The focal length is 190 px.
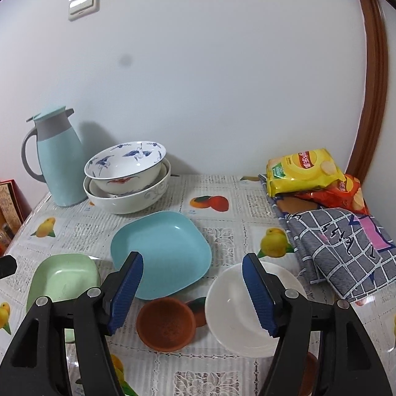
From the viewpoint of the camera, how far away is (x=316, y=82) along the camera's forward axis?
0.357 meters

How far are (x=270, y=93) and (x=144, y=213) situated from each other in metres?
0.408

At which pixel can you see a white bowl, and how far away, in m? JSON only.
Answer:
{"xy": [238, 311], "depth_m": 0.210}

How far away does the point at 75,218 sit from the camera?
359mm

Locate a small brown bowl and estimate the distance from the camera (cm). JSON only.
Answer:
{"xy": [166, 323], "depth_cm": 20.1}

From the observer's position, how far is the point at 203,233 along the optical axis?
0.330 meters

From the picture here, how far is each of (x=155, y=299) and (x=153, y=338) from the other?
5.2 cm

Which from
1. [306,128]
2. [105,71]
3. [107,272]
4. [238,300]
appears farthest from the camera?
[306,128]

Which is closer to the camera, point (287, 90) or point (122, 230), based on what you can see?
point (122, 230)

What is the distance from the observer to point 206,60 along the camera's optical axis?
1.144ft

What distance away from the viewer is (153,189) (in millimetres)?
336

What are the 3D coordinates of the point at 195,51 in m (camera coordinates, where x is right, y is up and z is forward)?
(-0.003, 0.332, 0.336)

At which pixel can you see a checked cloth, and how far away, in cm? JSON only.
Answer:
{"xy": [343, 244], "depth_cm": 26.5}

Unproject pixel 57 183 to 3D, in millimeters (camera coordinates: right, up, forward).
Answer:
(-331, 39, 358)

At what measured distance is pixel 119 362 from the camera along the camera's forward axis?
0.154m

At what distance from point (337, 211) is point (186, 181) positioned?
1.197 ft

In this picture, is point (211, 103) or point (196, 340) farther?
point (211, 103)

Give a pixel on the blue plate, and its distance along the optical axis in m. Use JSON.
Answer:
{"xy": [161, 249], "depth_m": 0.293}

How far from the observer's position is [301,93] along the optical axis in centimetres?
38.1

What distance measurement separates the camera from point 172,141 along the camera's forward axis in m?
0.463

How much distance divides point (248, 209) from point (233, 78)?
0.305 m
